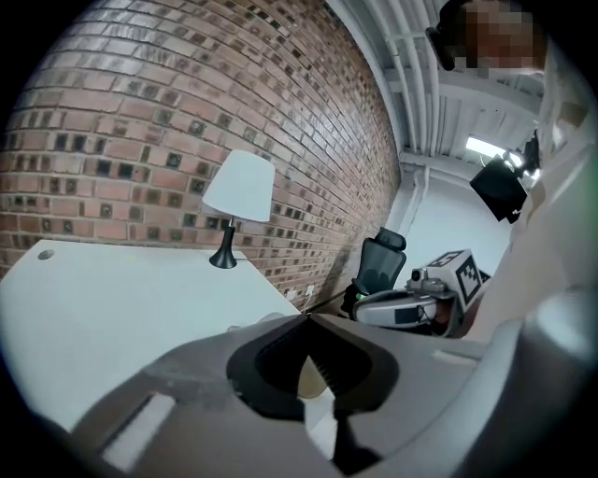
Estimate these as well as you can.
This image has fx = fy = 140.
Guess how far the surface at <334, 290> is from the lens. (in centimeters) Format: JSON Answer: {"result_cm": 170.0}
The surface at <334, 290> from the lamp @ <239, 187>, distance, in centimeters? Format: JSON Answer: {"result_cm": 166.7}
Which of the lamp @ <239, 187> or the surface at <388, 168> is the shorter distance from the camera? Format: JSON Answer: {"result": "lamp @ <239, 187>"}
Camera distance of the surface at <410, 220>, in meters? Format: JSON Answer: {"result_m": 1.946}
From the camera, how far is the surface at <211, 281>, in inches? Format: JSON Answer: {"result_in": 13.6}
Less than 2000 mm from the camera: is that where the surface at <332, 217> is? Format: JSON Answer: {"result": true}
